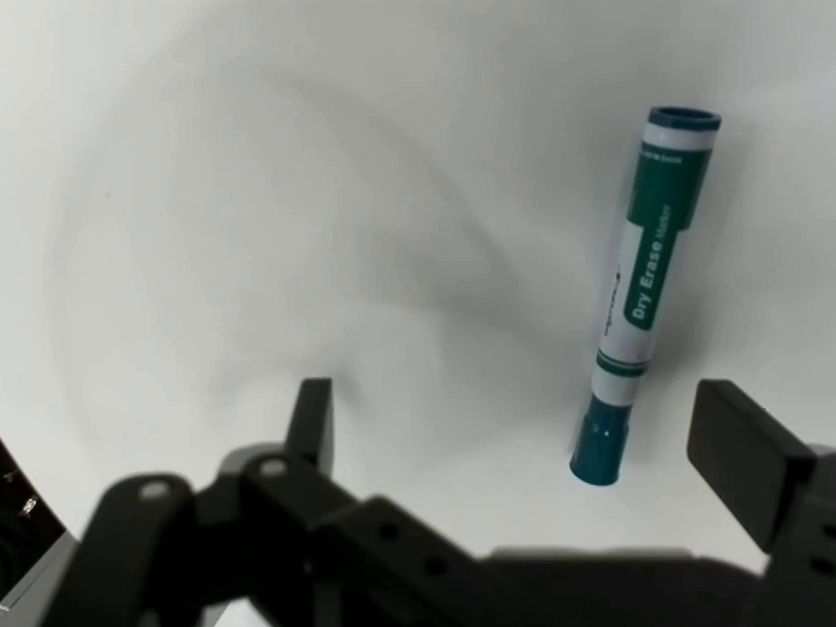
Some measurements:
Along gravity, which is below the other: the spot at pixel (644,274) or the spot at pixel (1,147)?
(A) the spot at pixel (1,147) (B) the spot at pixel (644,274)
A
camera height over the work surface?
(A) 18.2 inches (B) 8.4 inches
B
